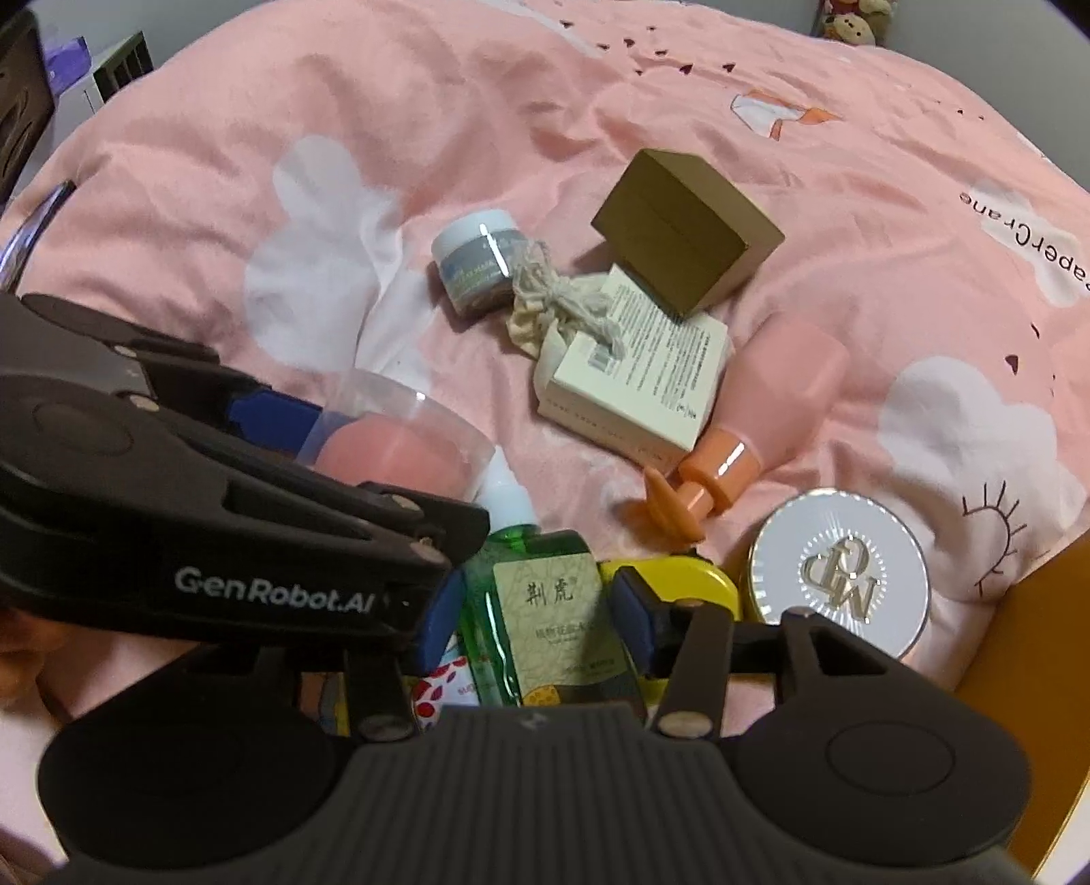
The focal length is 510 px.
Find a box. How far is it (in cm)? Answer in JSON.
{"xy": [645, 407], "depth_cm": 18.1}
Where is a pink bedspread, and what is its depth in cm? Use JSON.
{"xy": [266, 192], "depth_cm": 16.1}
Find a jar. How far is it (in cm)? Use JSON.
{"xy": [475, 253], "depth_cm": 19.1}
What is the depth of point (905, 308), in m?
0.19
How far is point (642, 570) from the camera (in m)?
0.17
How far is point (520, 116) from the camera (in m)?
0.24
